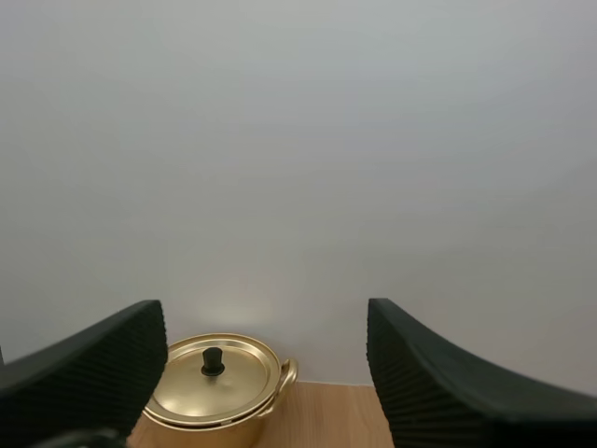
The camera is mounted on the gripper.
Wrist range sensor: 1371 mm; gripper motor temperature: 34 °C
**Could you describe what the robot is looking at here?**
A shiny gold-coloured pot with a black-knobbed lid sits on a brown surface, toward the lower left of the view. Behind it is a large, plain pale grey wall that fills most of the picture. Two dark gripper fingers reach in from the lower corners, and the left one hides part of the pot.

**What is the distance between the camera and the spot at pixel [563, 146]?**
The distance from the camera to the spot at pixel [563, 146] is 44.4 centimeters.

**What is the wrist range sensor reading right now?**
The wrist range sensor reads 1371 mm.

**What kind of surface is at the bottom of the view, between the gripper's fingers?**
A brown, wood-look surface

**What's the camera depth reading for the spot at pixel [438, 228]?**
The spot at pixel [438, 228] appears at a camera distance of 47.4 centimeters.

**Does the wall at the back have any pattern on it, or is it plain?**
Plain, with no pattern

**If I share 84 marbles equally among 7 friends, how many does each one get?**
Each friend gets 12 marbles.

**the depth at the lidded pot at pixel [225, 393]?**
In this image, the depth of the lidded pot at pixel [225, 393] is roughly 40.0 centimeters.

